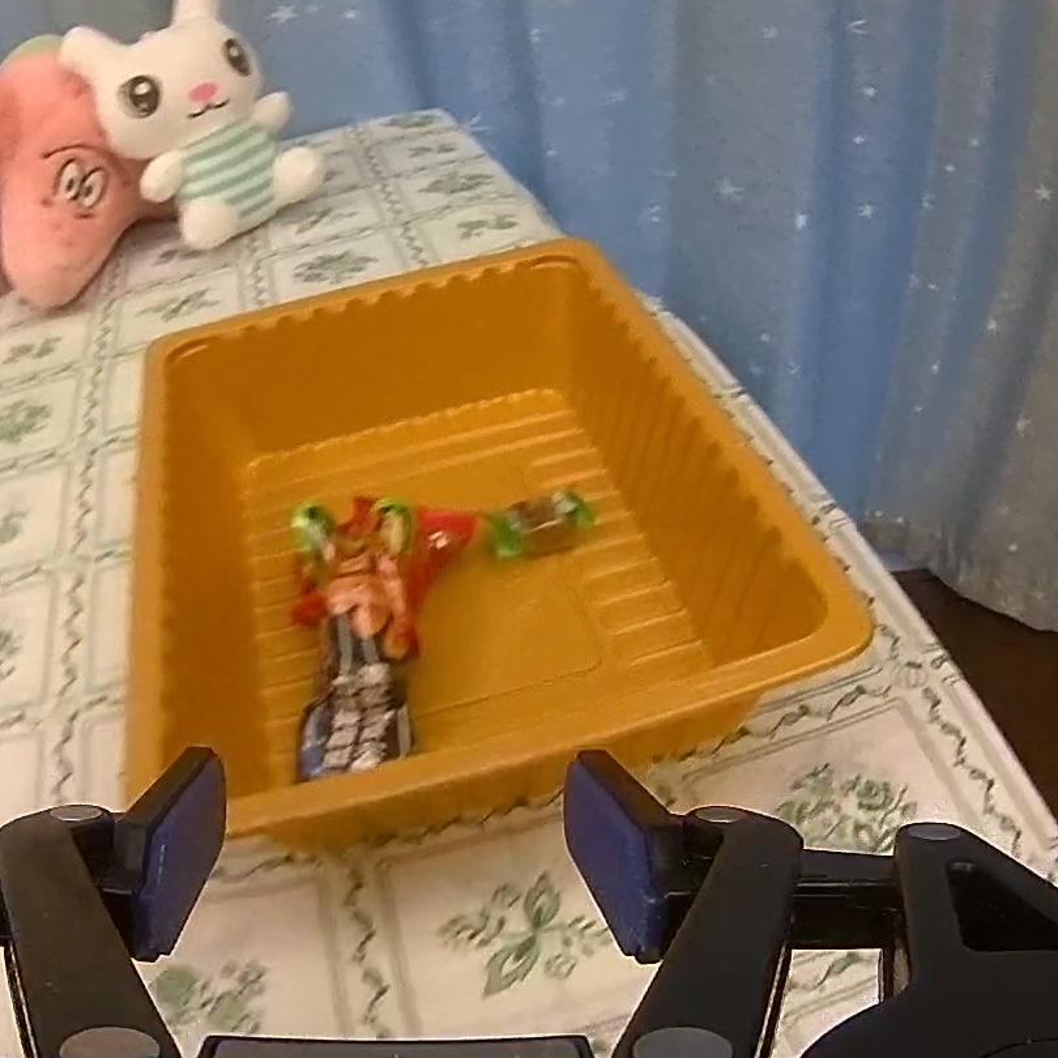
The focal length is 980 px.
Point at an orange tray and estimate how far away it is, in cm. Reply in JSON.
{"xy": [502, 379], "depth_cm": 46.1}
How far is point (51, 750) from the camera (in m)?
0.354
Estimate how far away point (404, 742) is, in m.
0.311
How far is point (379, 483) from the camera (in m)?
0.437
